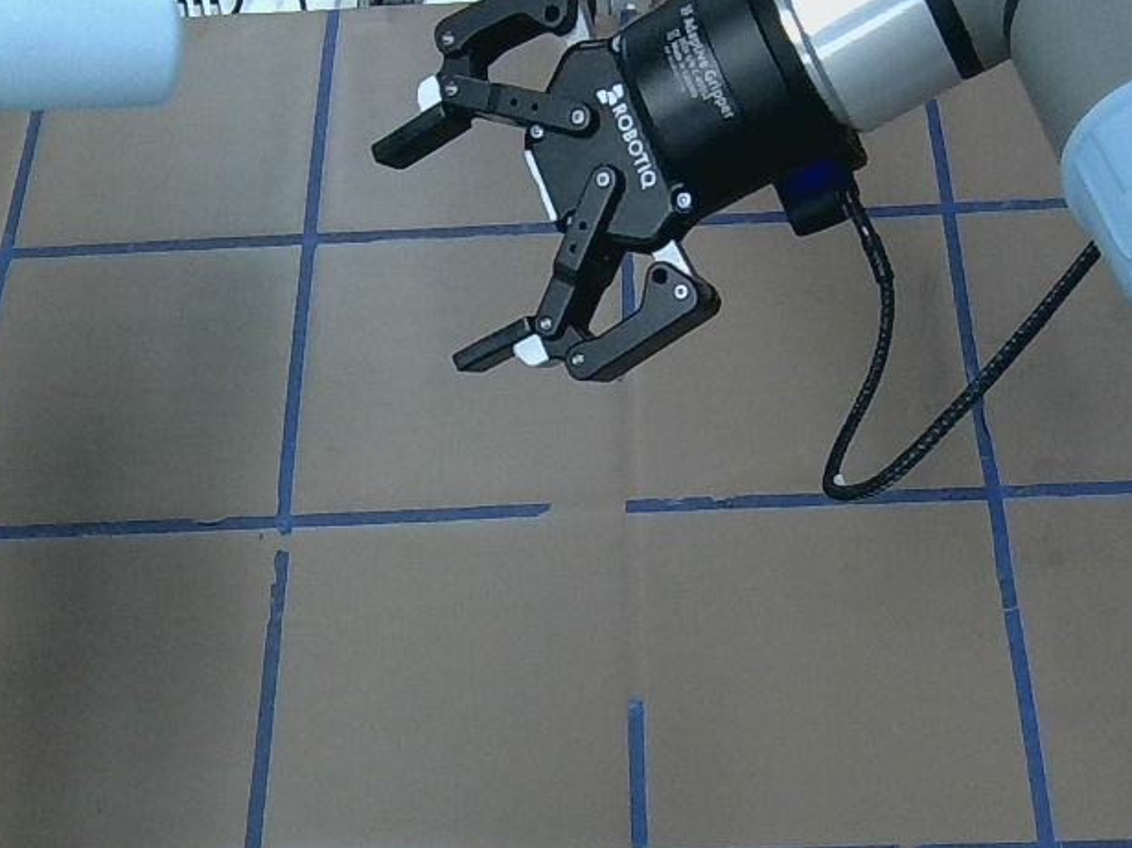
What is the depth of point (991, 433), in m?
0.895
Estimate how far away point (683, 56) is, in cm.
43.5
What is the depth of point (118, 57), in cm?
55.5
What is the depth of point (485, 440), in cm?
90.9
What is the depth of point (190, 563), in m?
0.885
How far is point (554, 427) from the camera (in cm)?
91.1
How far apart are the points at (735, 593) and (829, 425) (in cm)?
14.1
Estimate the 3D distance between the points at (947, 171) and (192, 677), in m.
0.666
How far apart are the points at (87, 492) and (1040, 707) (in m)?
0.663
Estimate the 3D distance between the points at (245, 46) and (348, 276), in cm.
26.4
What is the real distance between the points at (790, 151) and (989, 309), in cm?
53.3
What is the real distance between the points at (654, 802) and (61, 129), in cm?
73.1
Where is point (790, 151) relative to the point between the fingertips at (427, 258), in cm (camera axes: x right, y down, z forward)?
13.6, -2.1, -7.5
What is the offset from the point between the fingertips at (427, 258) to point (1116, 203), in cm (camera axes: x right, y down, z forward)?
20.9, 2.2, -17.7
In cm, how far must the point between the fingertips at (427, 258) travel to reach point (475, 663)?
37.6
